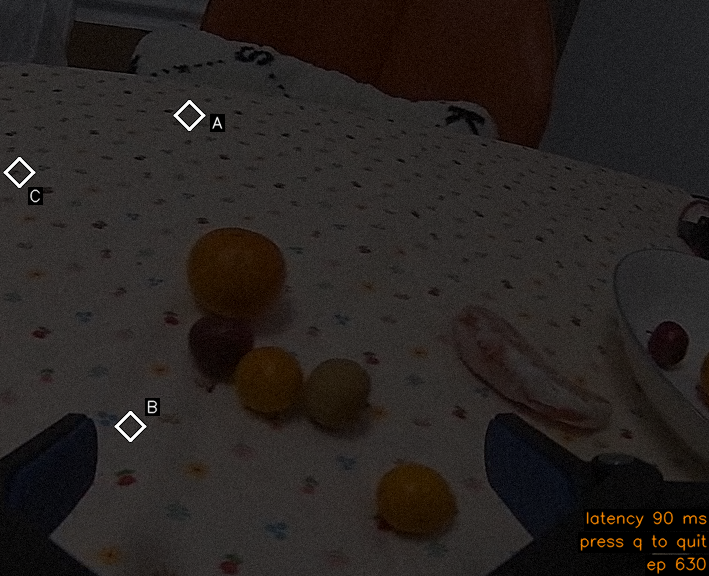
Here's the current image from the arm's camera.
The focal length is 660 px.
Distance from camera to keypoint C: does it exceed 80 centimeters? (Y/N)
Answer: N
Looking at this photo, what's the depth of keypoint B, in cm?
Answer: approx. 22.2 centimeters
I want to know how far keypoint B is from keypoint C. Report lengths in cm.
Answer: approx. 20.0 centimeters
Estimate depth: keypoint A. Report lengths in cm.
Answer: approx. 46.4 centimeters
